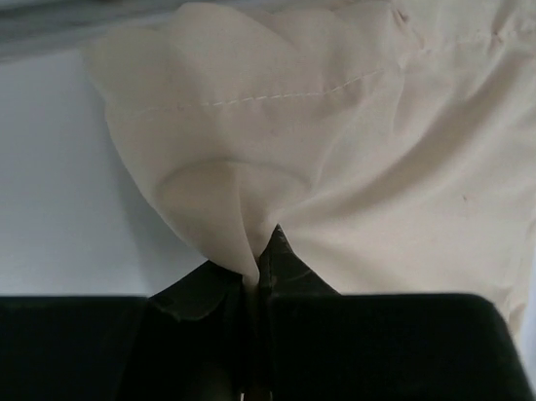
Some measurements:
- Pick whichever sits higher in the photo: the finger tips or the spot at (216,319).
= the finger tips
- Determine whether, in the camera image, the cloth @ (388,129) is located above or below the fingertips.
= above
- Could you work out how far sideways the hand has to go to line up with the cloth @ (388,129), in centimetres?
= right by 5.4
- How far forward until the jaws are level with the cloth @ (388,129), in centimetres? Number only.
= 4.5
